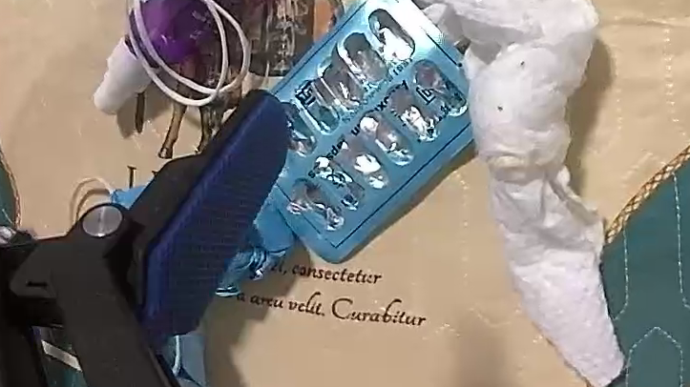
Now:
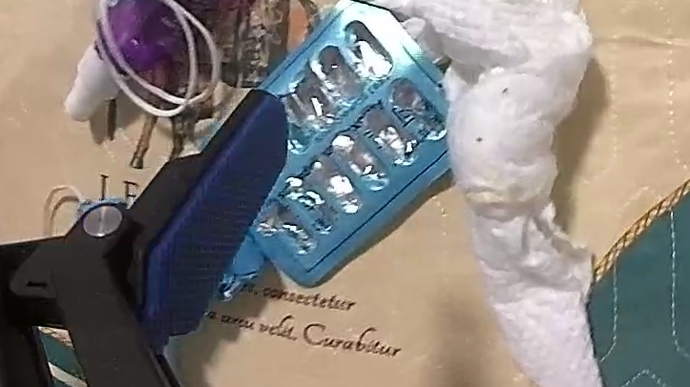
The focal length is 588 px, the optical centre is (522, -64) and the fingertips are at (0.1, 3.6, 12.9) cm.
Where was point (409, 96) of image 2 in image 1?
[431, 77]
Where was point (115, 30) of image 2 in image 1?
[146, 25]
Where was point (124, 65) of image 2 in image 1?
[156, 58]
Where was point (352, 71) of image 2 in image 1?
[377, 55]
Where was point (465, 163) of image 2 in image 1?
[486, 132]
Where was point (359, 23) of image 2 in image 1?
[382, 11]
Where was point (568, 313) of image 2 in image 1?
[582, 273]
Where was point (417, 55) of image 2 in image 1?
[438, 39]
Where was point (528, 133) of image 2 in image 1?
[543, 103]
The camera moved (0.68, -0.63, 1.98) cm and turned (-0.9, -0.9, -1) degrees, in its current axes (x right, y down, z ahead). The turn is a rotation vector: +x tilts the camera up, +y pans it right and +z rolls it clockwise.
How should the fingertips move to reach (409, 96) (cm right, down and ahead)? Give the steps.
Match in image 1: (431, 77)
Lens distortion: too large to triangulate
Depth by eye ≈ 18.7 cm
Right of the camera ≈ -3.7 cm
Down from the camera ≈ 5.3 cm
Offset = (right, down, depth) - fingertips = (-3.7, 5.3, 18.7) - (0.1, 3.6, 12.9) = (-3.8, 1.7, 5.8) cm
Between the fingers? no
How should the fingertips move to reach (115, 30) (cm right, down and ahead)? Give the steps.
Match in image 1: (146, 25)
Lens distortion: too large to triangulate
Depth by eye ≈ 18.5 cm
Right of the camera ≈ -15.7 cm
Down from the camera ≈ 3.6 cm
Offset = (right, down, depth) - fingertips = (-15.7, 3.6, 18.5) - (0.1, 3.6, 12.9) = (-15.8, 0.0, 5.6) cm
Between the fingers? no
